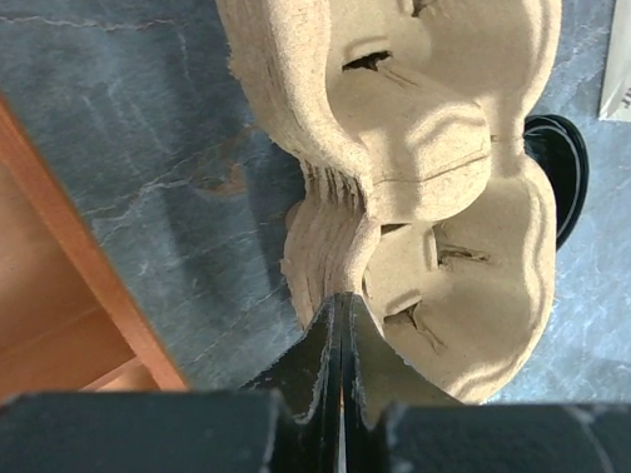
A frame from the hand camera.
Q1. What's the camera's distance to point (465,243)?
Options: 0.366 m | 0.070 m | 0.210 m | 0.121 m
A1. 0.210 m

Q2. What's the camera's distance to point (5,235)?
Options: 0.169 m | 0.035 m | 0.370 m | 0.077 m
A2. 0.169 m

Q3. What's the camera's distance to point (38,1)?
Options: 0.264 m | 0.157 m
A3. 0.157 m

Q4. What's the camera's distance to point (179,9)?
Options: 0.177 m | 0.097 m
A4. 0.177 m

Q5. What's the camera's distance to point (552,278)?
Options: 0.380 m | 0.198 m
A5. 0.198 m

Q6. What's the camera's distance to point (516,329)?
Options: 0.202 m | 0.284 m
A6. 0.202 m

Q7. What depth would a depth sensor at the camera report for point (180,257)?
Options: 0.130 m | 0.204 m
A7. 0.204 m

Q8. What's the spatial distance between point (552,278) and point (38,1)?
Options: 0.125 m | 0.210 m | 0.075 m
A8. 0.210 m

